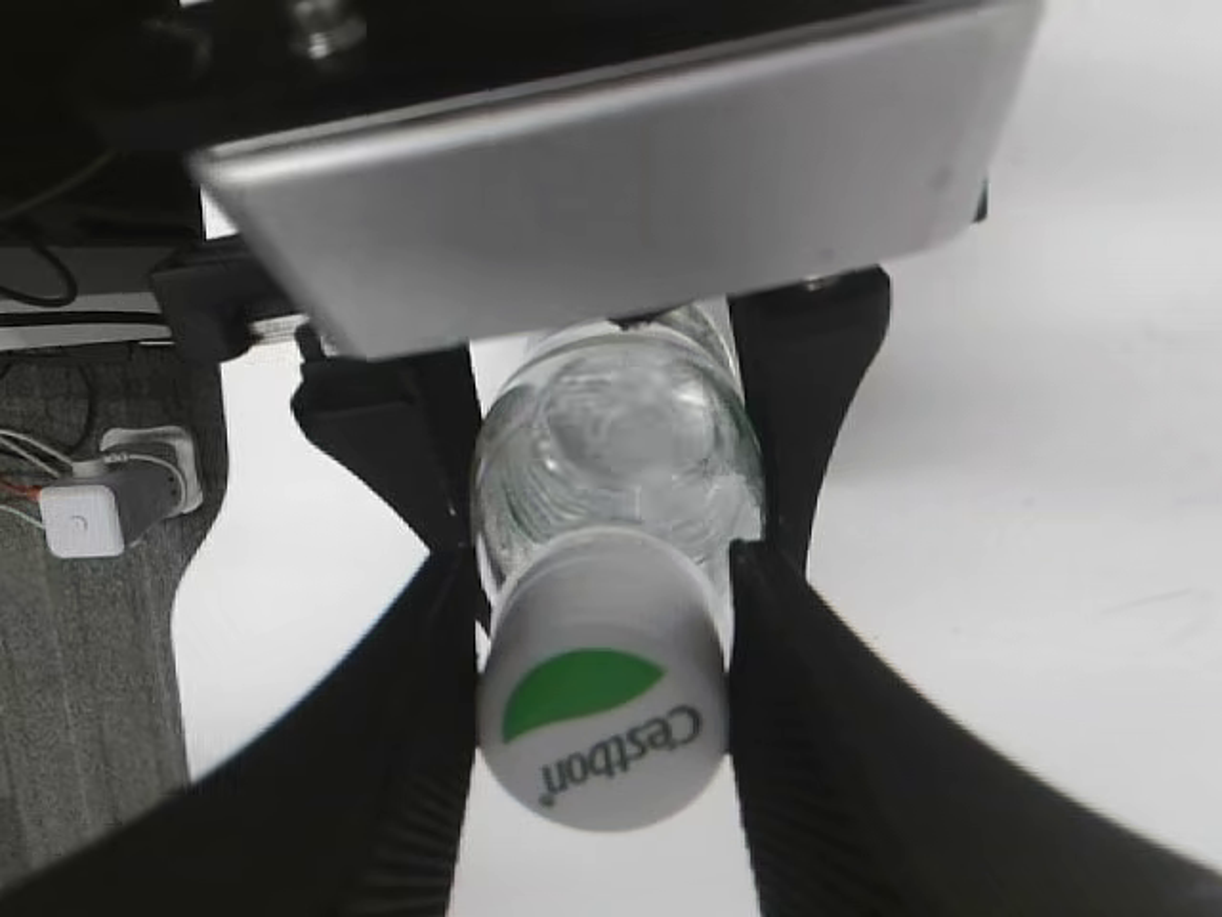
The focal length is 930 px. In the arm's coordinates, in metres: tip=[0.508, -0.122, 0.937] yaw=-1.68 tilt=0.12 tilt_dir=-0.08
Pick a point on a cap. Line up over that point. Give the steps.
Cap: at (600, 726)
Spot straight below the gripper: (606, 620)
Gap right in the image ≈ -0.001 m
Gap up in the image ≈ -0.003 m
Image right, in the arm's axes = (cos(yaw), sin(yaw)) = (cos(-1.68), sin(-1.68)) = (-0.109, -0.994)
Image up, in the arm's axes = (-sin(yaw), cos(yaw)) = (0.994, -0.109)
Move = gap right * image right + gap up * image up = -0.001 * (-0.109, -0.994) + (-0.003) * (0.994, -0.109) = (-0.003, 0.001) m
Goal = tip + move = (0.508, -0.122) + (-0.003, 0.001) = (0.505, -0.121) m
Length of the move = sqrt((-0.003)^2 + 0.001^2) = 0.003 m
Lined up before the move (within 0.02 m)? 0.003 < 0.02, so yes
